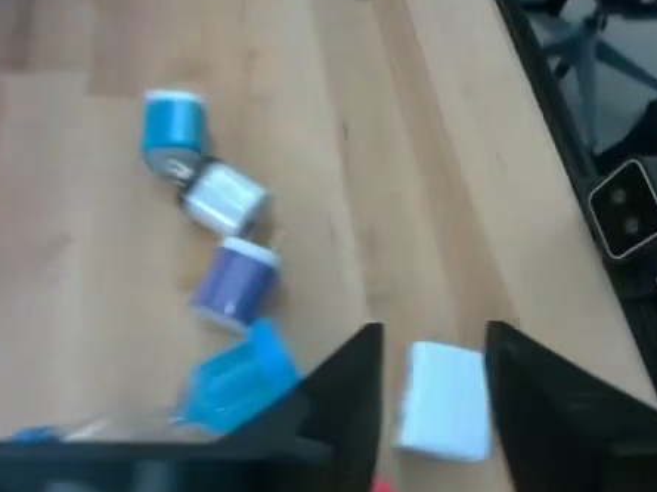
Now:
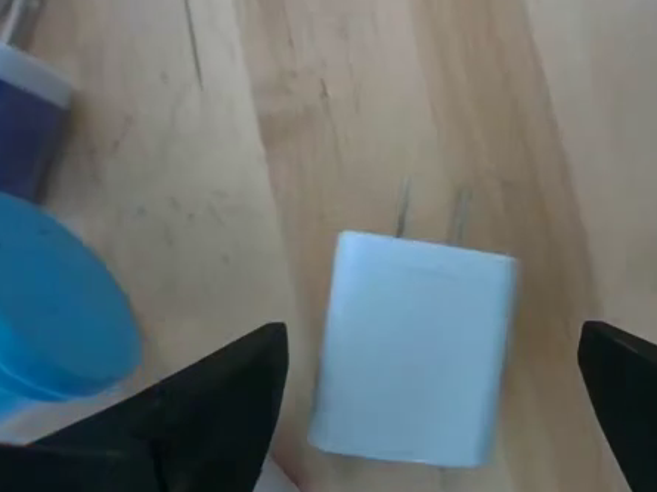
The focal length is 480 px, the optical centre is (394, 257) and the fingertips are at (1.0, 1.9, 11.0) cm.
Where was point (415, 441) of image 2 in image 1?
[452, 436]
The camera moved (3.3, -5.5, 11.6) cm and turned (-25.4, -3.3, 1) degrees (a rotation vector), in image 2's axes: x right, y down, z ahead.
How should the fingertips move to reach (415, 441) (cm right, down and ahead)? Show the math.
Same point in image 1: (452, 436)
Lens distortion: small
Without the rotation = (452, 436) rotated by (25.4, 3.3, -1) degrees = (478, 215)
Shift in y = 215 - 441 = -226 px
Pixels from centre = 215 - 257 = -42 px
Depth = (focal length × move down - pixels from centre × move ahead) / shift = (480 × (-5.5) - (-42) × 11.6) / (-226) = (-2640 - (-487.2)) / (-226) = -2152.8 / (-226) = 9.5 cm
Right of the camera = (x - centre x) × depth / focal length = (415 - 394) × 9.5 / 480 = 0.4 cm
Down from the camera = (y - centre y) × depth / focal length = (441 - 257) × 9.5 / 480 = 3.6 cm
Offset = (right, down, depth) - fingertips = (0.4, 3.6, 9.5) - (1.0, 1.9, 11.0) = (-0.6, 1.7, -1.5) cm
Is that point where the fingertips would close? maybe
